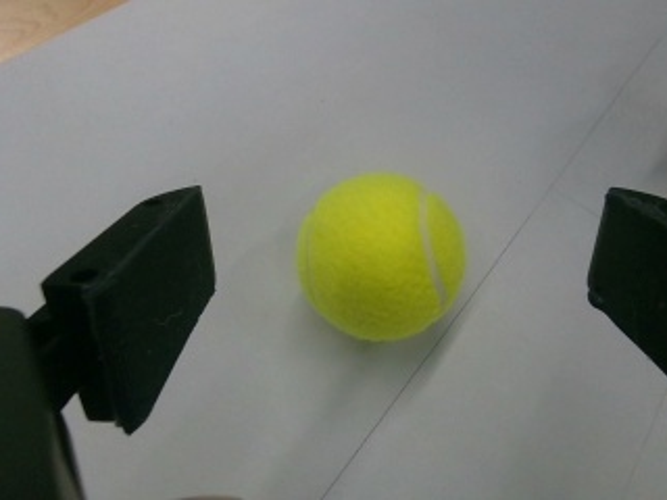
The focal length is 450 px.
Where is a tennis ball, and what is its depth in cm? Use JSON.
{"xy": [380, 244], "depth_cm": 15.4}
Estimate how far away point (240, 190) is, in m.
0.23
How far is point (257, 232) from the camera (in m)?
0.22
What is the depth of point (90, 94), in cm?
26.1
